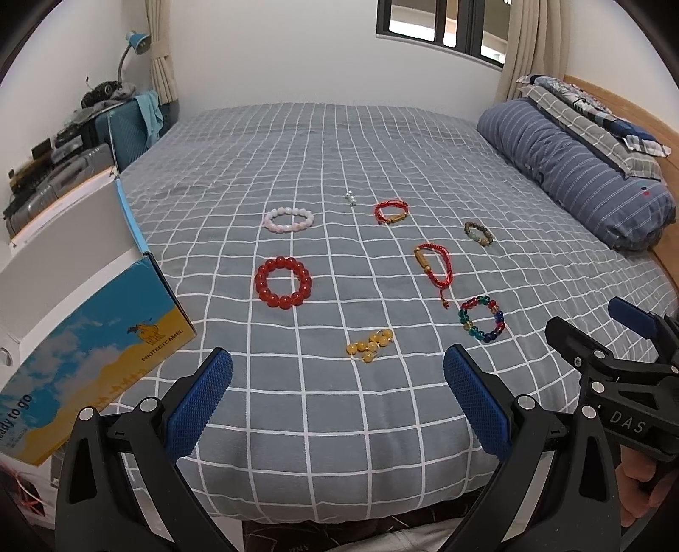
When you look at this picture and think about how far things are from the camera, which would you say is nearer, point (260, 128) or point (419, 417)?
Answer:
That's point (419, 417).
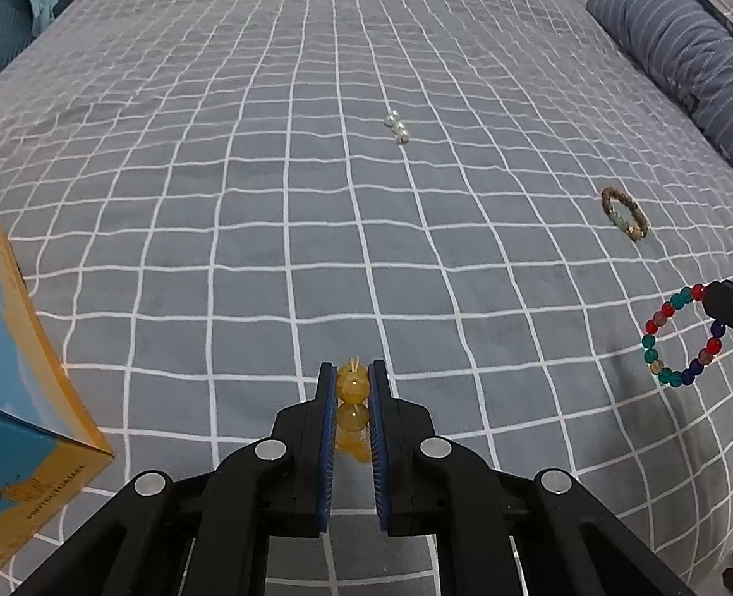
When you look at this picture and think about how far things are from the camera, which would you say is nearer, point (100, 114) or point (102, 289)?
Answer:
That's point (102, 289).
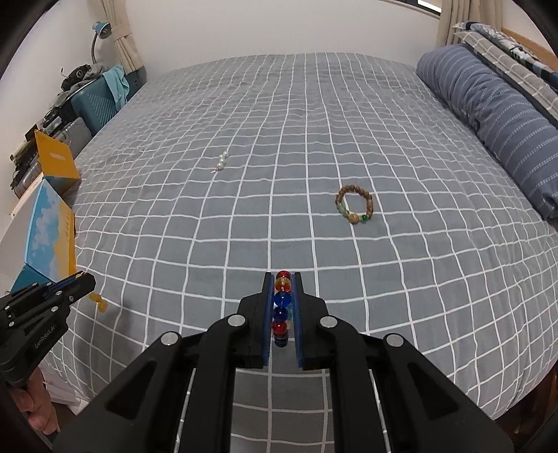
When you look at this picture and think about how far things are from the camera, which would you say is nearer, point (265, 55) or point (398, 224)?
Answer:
That's point (398, 224).
